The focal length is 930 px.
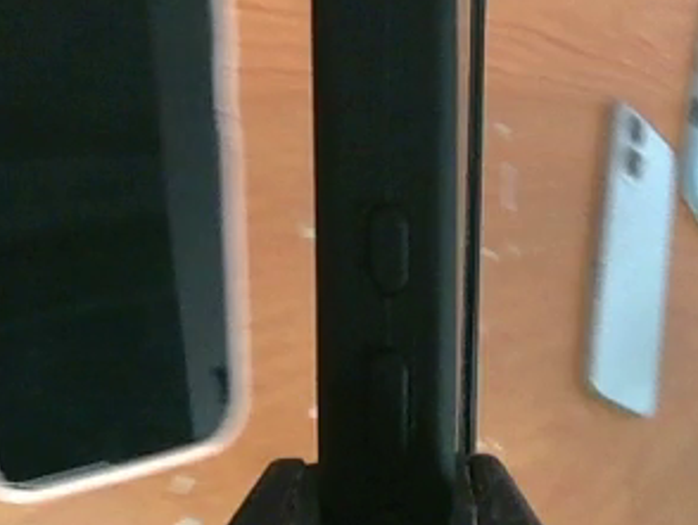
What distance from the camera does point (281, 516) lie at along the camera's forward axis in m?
0.079

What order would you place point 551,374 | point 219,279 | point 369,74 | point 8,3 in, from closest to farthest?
1. point 369,74
2. point 8,3
3. point 219,279
4. point 551,374

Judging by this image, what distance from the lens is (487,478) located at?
0.086 m

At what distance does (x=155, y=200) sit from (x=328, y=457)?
15.9 cm

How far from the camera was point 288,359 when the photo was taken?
28.2 cm

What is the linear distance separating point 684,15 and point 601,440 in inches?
10.59

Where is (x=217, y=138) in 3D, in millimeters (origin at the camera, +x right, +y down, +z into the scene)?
(-35, -33, 244)

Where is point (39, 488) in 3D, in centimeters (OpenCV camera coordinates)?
(-6.7, 4.8, 20.6)

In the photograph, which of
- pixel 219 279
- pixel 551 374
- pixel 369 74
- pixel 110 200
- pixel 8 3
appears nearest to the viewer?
pixel 369 74

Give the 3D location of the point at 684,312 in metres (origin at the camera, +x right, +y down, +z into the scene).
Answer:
(0.190, 0.028, 0.524)

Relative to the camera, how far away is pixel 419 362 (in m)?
0.078

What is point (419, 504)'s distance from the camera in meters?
0.081

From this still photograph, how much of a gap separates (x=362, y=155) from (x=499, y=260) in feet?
1.004

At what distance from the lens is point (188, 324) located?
0.238 meters

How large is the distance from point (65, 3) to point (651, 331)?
352mm

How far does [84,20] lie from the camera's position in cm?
21.4

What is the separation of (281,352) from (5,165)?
0.351ft

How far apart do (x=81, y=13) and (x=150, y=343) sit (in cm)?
8.0

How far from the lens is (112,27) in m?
0.220

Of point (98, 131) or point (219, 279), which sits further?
point (219, 279)

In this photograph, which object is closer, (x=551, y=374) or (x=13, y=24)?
(x=13, y=24)

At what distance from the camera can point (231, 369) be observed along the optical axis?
247mm

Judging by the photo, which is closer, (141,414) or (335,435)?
(335,435)
